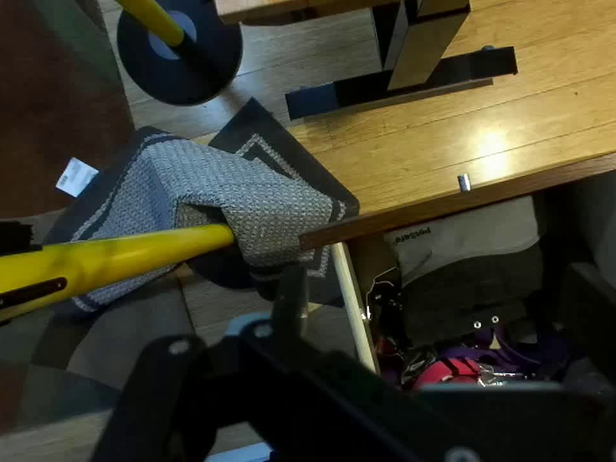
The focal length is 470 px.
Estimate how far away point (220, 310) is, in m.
1.427
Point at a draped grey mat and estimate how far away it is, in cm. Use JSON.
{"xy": [219, 182], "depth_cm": 119.0}
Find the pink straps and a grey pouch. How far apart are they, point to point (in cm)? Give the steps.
Pink straps: pixel (448, 370), depth ≈ 56.7 cm
Grey pouch: pixel (470, 237), depth ≈ 53.2 cm
Difference in the image plane ≈ 16.2 cm
Depth difference = 56.7 − 53.2 = 3.5 cm
Distance = √(difference in the image plane² + depth difference²) = √(16.2² + 3.5²) = 16.6 cm
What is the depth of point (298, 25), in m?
1.375
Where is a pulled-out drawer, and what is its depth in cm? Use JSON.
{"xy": [488, 196], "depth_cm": 43.7}
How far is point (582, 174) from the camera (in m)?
0.424
